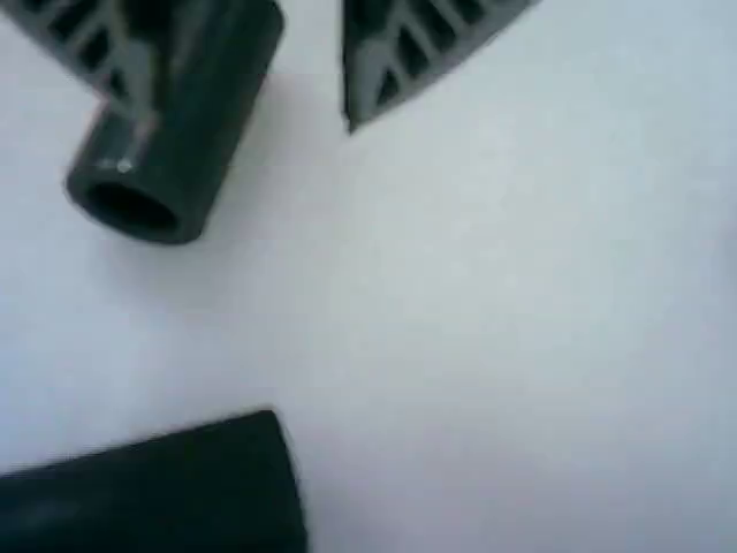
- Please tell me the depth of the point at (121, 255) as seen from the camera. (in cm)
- 17.4 cm
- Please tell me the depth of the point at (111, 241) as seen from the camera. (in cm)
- 17.2 cm
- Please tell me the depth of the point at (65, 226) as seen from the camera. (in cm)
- 17.0 cm
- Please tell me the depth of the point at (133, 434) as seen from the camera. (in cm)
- 20.1 cm
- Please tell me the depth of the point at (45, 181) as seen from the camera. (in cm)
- 16.5 cm
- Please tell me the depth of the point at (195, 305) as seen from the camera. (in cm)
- 18.0 cm
